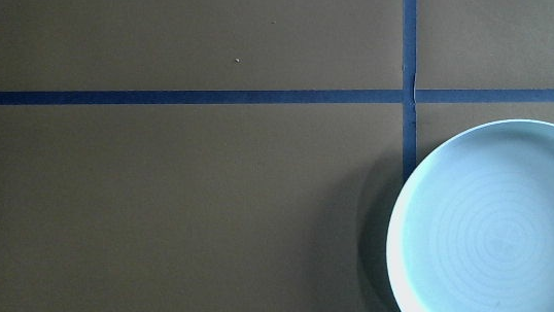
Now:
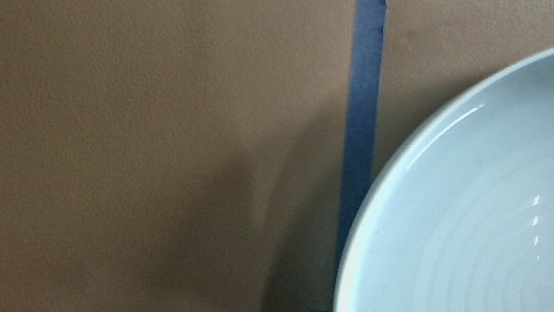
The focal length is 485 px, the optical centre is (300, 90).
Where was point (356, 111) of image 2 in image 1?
[408, 157]
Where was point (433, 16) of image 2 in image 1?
[439, 114]
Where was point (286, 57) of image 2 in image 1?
[376, 134]
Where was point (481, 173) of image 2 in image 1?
[468, 184]
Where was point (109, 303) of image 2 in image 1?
[306, 241]
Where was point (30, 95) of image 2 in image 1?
[277, 153]
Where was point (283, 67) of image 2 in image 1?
[375, 139]
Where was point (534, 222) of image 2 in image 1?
[499, 208]
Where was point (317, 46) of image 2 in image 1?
[389, 129]
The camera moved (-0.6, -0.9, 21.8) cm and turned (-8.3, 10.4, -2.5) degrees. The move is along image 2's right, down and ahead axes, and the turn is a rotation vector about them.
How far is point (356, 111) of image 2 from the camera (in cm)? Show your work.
Same point in image 1: (408, 157)
Lens distortion: small
Corrected for the turn = (408, 157) rotated by (8.3, -10.4, 2.5) degrees = (316, 88)
Disparity in x = 316 - 356 = -40 px
Pixels from centre = 316 - 300 = 16 px
Depth = (focal length × move right - pixels from centre × move ahead) / disparity = (485 × (-0.6) - 16 × 21.8) / (-40) = (-291 - 348.8) / (-40) = -639.8 / (-40) = 16.0 cm
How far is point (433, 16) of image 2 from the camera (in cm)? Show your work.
Same point in image 1: (439, 114)
Lens distortion: small
Corrected for the turn = (439, 114) rotated by (8.3, -10.4, 2.5) degrees = (348, 48)
Disparity in x = 348 - 433 = -85 px
Pixels from centre = 348 - 300 = 48 px
Depth = (focal length × move right - pixels from centre × move ahead) / disparity = (485 × (-0.6) - 48 × 21.8) / (-85) = (-291 - 1046.4) / (-85) = -1337.4 / (-85) = 15.7 cm
